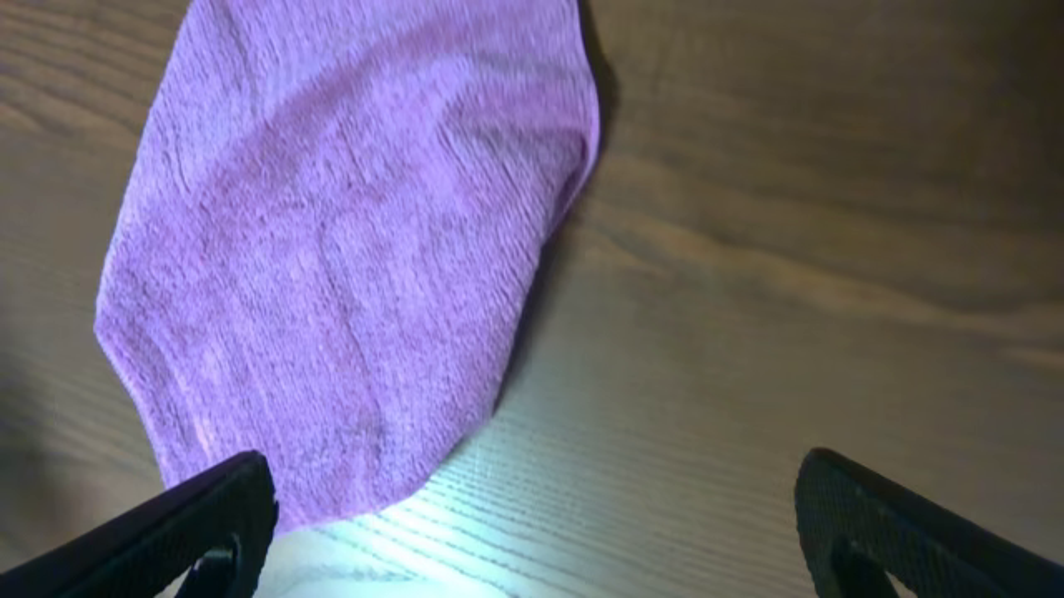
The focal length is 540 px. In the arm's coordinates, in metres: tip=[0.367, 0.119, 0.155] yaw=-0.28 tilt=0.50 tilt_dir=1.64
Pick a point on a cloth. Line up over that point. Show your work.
Cloth: pixel (368, 150)
Where the gripper would land: (592, 386)
Offset right in the image ≈ -0.113 m
Offset up in the image ≈ 0.116 m
Image right, in the arm's axes = (cos(yaw), sin(yaw)) = (cos(-0.28), sin(-0.28)) = (0.961, -0.276)
Image up, in the arm's axes = (-sin(yaw), cos(yaw)) = (0.276, 0.961)
Move = offset right × image right + offset up × image up = -0.113 × (0.961, -0.276) + 0.116 × (0.276, 0.961) = (-0.077, 0.143) m
Target = tip + move = (0.367, 0.119) + (-0.077, 0.143) = (0.290, 0.262) m
Length of the move = √((-0.077)² + 0.143²) = 0.162 m
Lined up to begin with (within 0.02 m)? 0.162 ≥ 0.02, so no
